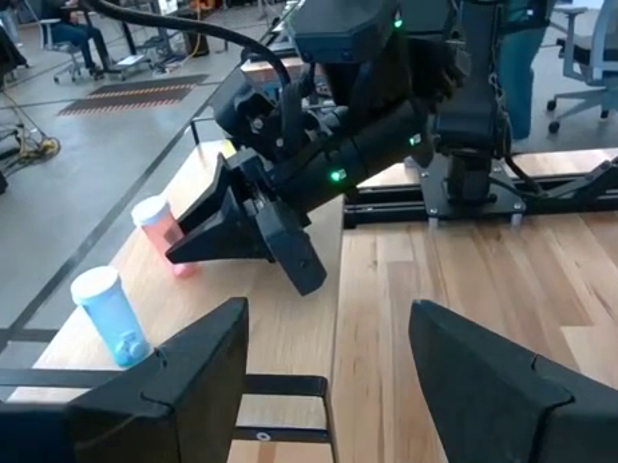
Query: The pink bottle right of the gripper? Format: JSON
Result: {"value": false}
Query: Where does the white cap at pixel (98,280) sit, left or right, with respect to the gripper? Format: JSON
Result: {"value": "left"}
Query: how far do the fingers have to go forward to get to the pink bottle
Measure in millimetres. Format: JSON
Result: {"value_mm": 215}
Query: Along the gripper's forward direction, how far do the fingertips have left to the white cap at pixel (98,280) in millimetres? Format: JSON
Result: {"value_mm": 129}
